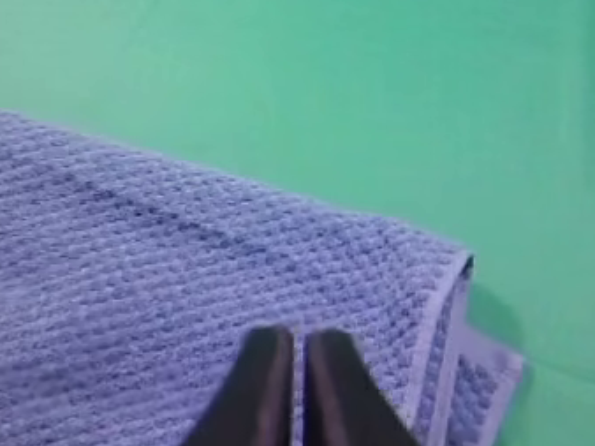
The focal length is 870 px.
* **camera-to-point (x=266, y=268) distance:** 0.417 meters
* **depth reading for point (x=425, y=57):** 0.510 meters
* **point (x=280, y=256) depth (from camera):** 0.419 meters
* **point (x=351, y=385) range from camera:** 0.103 meters
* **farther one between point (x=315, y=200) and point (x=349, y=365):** point (x=315, y=200)
